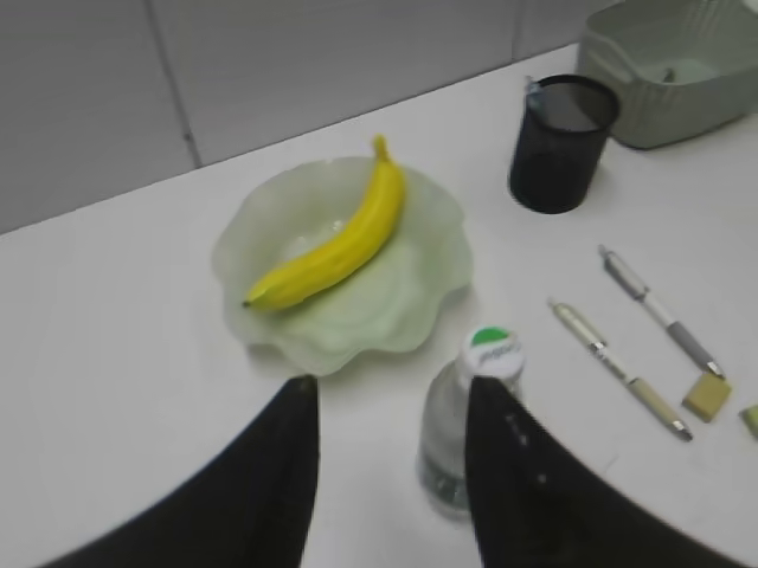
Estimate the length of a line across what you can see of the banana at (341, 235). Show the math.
True span ~ 16.7 cm
Endpoints: (283, 308), (398, 167)
Apparent span = sqrt((398 - 283)**2 + (308 - 167)**2) = 182 px
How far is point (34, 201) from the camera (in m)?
0.567
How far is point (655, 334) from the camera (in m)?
0.478
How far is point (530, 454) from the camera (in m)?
0.086
